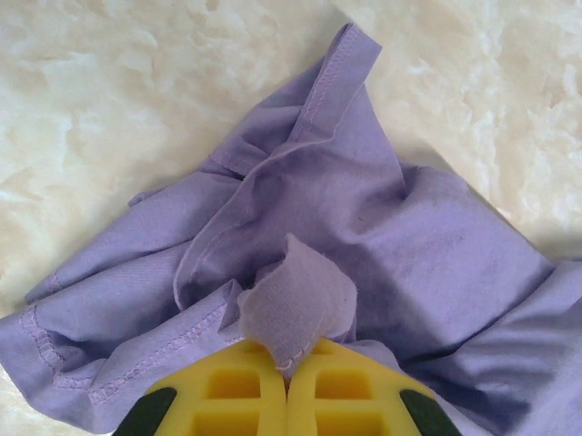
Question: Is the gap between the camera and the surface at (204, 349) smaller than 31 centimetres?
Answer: Yes.

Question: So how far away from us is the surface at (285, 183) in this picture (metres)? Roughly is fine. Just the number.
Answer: 0.19

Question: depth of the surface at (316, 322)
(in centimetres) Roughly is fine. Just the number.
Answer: 8

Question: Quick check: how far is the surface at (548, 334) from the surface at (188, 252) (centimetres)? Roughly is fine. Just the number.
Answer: 21

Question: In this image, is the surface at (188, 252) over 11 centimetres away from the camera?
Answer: Yes.

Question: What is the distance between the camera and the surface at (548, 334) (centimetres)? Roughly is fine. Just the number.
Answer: 21

